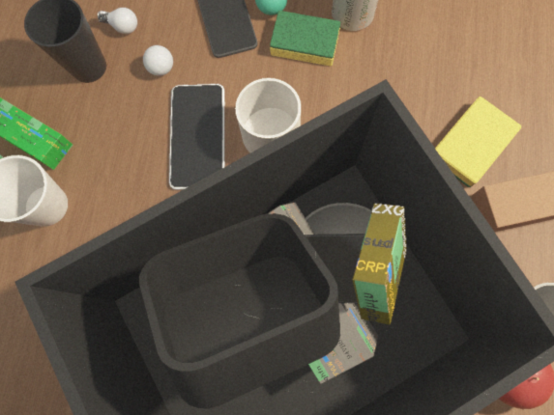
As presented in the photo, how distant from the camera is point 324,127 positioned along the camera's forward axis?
1.579 ft

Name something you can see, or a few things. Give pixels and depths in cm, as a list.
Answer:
- sponge (477, 141): 67.0 cm
- box (527, 200): 62.5 cm
- bin (239, 306): 48.5 cm
- cup (20, 193): 67.3 cm

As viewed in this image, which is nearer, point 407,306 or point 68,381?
point 68,381

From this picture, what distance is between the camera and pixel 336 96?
2.363 ft

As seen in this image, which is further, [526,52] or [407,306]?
[526,52]

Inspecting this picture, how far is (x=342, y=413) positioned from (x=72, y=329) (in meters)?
0.341

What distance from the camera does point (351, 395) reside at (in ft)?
2.008

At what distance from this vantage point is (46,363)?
0.636 meters

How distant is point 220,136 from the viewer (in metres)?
0.700

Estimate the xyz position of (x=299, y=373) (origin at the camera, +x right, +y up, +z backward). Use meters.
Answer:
(0.029, -0.214, -0.620)

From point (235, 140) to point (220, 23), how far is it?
0.191 metres

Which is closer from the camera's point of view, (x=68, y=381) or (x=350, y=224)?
(x=68, y=381)

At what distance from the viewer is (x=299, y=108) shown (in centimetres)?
62.5

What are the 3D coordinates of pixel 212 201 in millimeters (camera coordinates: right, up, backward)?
(-66, 6, -499)

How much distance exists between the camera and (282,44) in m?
0.714

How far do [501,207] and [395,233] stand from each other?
0.266 metres

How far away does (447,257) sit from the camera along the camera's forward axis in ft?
1.801

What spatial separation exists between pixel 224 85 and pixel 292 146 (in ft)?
0.965
